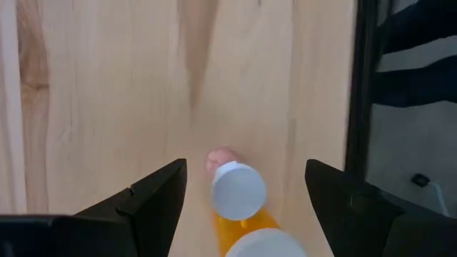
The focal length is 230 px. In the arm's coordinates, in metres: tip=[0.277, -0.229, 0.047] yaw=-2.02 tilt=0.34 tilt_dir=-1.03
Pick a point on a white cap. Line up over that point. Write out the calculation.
White cap: pixel (238, 192)
Spot straight below the gripper: (227, 150)
Error right in the image ≈ -0.008 m (measured in the arm's xy plane; from this camera angle, the point appears right of the landing spot)
Error up in the image ≈ -0.006 m
Image right, in the arm's axes = (cos(yaw), sin(yaw)) = (cos(-2.02), sin(-2.02)) = (-0.434, -0.901)
Image up, in the arm's axes = (-sin(yaw), cos(yaw)) = (0.901, -0.434)
Move = error right × image right + error up × image up = -0.008 × (-0.434, -0.901) + (-0.006) × (0.901, -0.434) = (-0.002, 0.010) m
Target = tip + move = (0.277, -0.229) + (-0.002, 0.010) = (0.275, -0.219) m
Distance to move = √((-0.002)² + 0.010²) = 0.010 m
Lined up before the move (within 0.02 m)? 0.010 < 0.02, so yes
